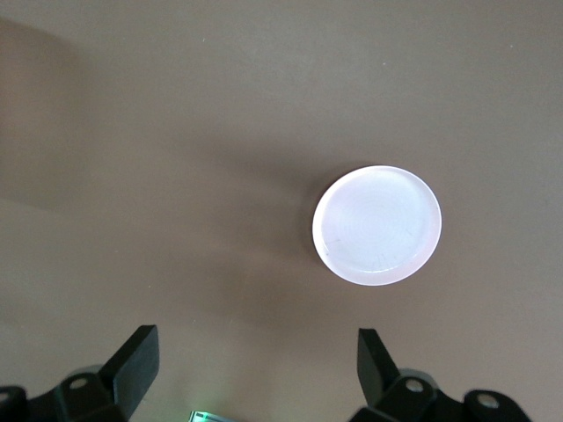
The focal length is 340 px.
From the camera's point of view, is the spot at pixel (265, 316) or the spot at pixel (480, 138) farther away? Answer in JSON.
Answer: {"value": "spot at pixel (265, 316)"}
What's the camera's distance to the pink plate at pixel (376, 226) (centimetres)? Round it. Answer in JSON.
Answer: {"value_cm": 51}
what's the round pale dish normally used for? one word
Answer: serving
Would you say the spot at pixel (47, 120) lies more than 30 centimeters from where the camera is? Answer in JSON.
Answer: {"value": true}
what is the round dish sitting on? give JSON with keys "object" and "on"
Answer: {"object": "round dish", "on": "plain grey-brown surface"}
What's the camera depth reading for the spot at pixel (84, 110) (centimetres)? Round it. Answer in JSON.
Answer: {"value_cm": 49}
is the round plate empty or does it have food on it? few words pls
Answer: empty, no food
